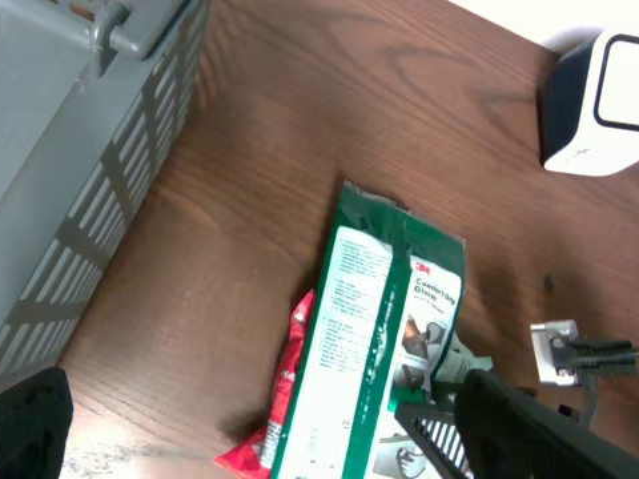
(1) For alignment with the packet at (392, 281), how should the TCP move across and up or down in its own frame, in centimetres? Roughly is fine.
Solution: 11 to the right and 12 down
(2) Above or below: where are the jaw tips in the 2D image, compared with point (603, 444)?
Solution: above
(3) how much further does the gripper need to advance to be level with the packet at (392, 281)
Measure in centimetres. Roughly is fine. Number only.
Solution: 24
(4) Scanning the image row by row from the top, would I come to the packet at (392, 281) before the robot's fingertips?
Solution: yes
